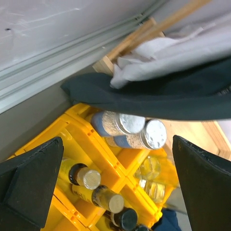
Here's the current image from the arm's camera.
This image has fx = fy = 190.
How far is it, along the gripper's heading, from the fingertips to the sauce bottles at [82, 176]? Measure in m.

0.026 m

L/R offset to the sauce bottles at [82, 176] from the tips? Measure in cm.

5.0 cm left

